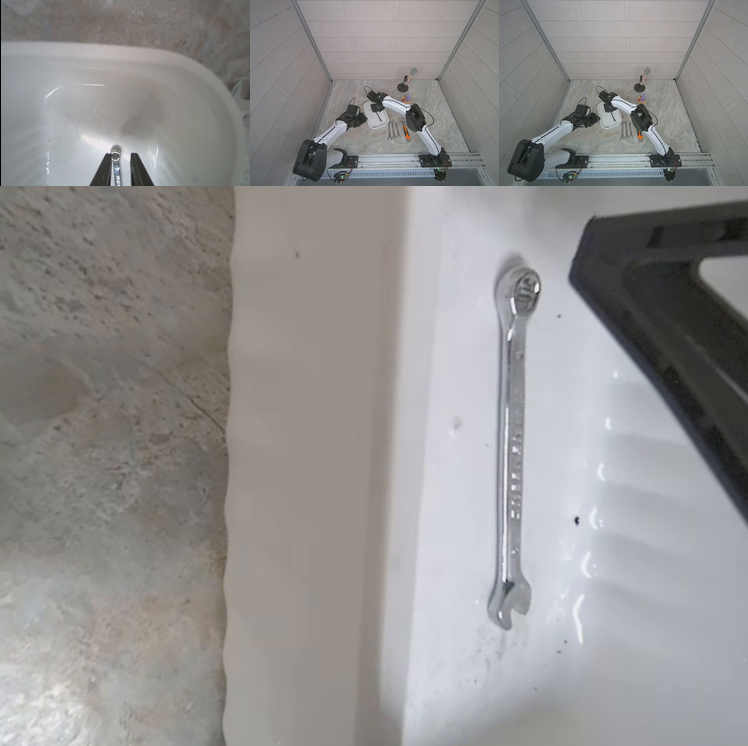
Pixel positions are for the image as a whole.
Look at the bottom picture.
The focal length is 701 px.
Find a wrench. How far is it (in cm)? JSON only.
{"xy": [514, 446], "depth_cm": 18.2}
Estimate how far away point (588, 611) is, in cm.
21.4
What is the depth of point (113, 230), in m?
0.125
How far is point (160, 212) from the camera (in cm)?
13.0
